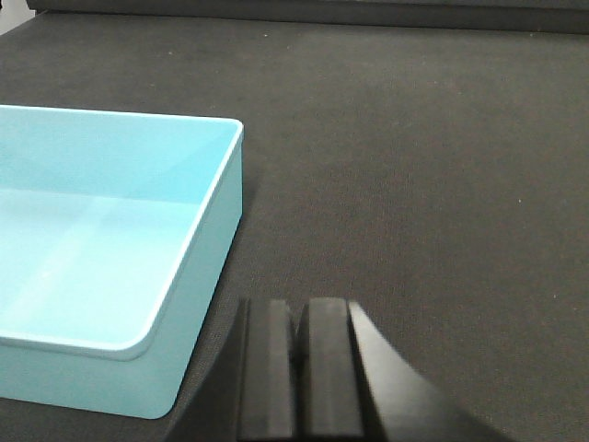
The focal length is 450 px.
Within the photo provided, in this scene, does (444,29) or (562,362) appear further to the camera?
(444,29)

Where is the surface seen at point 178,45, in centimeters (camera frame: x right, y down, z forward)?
(-21.2, -29.4, 83.7)

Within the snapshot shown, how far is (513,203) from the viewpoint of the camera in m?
0.469

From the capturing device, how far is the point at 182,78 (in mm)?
730

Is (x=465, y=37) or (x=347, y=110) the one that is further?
(x=465, y=37)

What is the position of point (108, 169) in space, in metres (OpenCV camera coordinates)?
(-0.188, -0.037, 0.463)

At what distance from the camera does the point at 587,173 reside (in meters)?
0.503

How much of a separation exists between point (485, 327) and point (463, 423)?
0.322 meters

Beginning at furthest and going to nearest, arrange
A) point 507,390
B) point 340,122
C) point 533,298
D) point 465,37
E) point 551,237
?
point 465,37, point 340,122, point 551,237, point 533,298, point 507,390

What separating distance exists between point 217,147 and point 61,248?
0.173 m

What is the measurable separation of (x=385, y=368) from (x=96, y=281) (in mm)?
367

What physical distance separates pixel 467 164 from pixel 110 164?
388 millimetres

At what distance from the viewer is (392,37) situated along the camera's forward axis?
82.6 centimetres

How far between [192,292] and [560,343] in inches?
10.91

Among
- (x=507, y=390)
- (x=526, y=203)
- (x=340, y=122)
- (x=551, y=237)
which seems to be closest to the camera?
(x=507, y=390)

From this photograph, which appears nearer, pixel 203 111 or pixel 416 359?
pixel 416 359

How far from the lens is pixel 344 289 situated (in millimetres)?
389

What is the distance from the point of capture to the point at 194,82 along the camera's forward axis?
2.346 ft

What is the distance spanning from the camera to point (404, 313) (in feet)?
1.213

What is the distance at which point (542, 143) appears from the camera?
55.1cm

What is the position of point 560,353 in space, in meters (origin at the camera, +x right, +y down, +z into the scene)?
(0.197, 0.109, 0.339)

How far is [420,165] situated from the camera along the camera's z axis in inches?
20.68

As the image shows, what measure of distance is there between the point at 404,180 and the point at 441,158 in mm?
65
